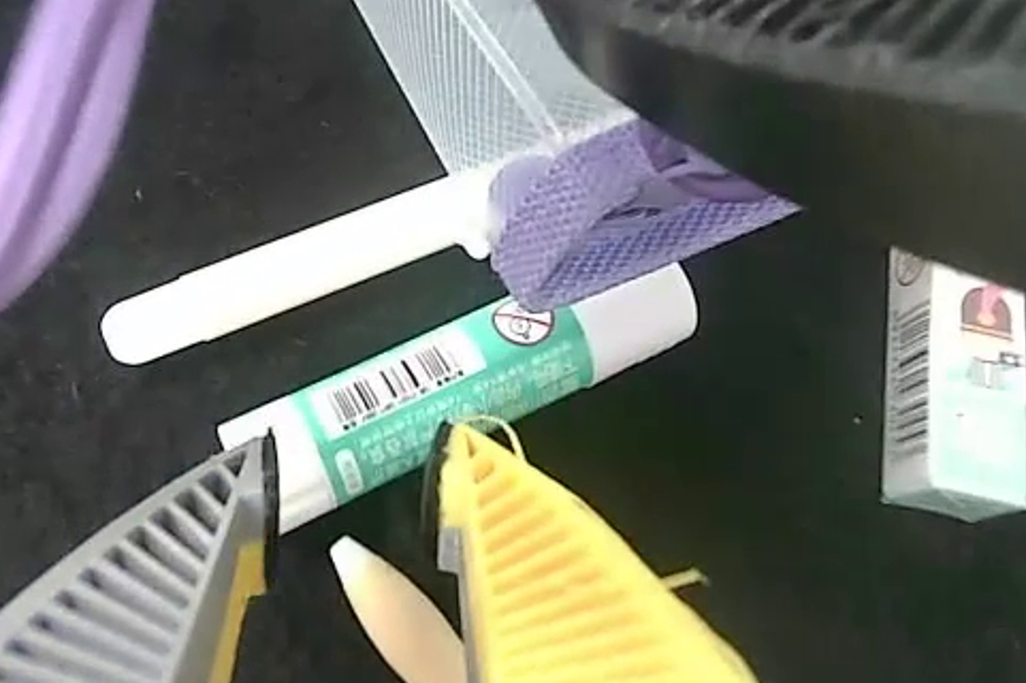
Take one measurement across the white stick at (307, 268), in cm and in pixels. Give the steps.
Real span ≈ 1.4 cm
Endpoints: (296, 233), (318, 300)
Apparent span = √((318 - 296)² + (300 - 233)²) = 71 px
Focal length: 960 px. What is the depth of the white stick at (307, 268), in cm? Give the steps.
Distance = focal length × real span / apparent span = 960 × 1.4 / 71 = 18.9 cm
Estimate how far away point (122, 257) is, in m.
0.21
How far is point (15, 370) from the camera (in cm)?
19.6
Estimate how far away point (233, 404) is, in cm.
19.6
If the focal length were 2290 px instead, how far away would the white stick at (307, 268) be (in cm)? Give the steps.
Distance = focal length × real span / apparent span = 2290 × 1.4 / 71 = 45.2 cm
